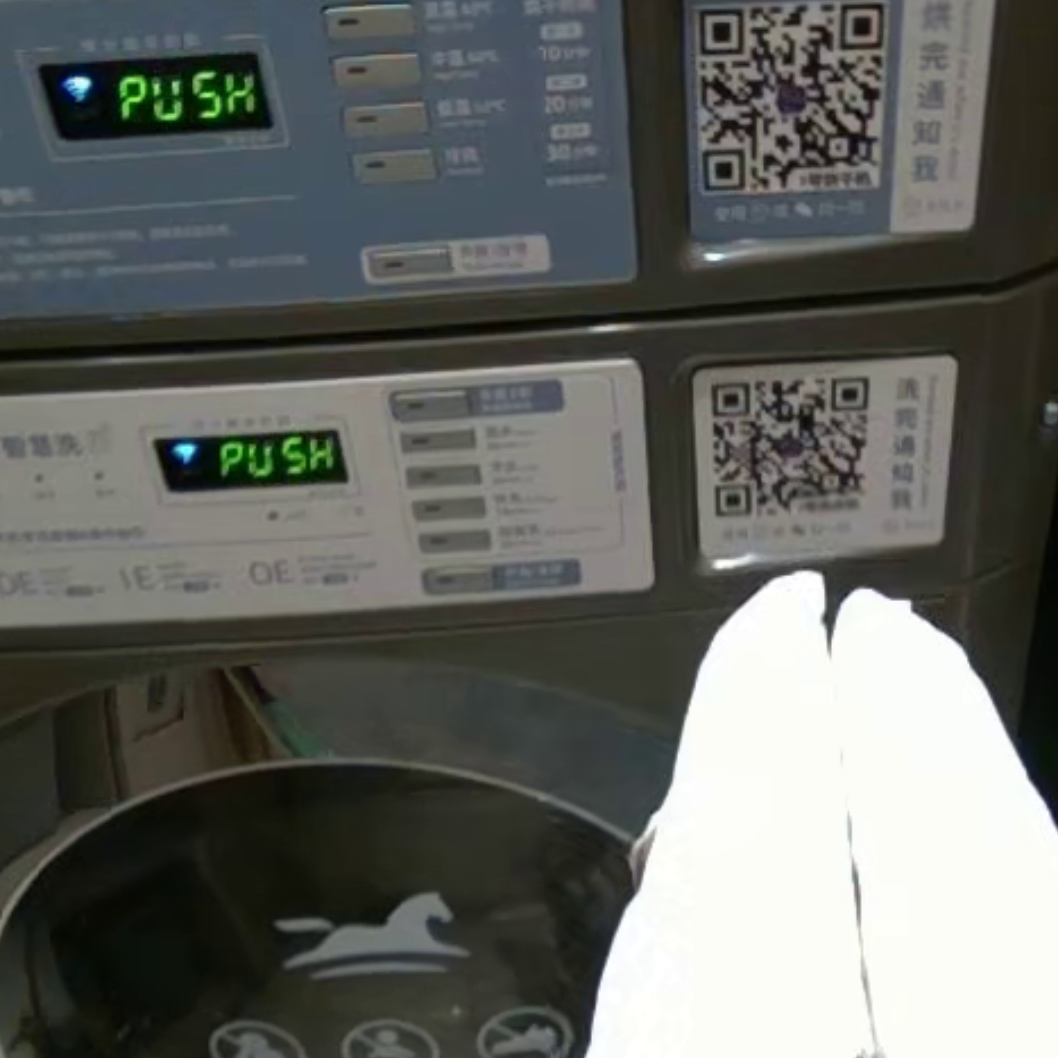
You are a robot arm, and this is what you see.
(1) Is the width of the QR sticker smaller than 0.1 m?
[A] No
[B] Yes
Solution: B
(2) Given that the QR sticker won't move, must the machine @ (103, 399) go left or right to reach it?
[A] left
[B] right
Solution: B
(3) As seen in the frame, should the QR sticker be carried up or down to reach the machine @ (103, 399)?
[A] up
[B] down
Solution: B
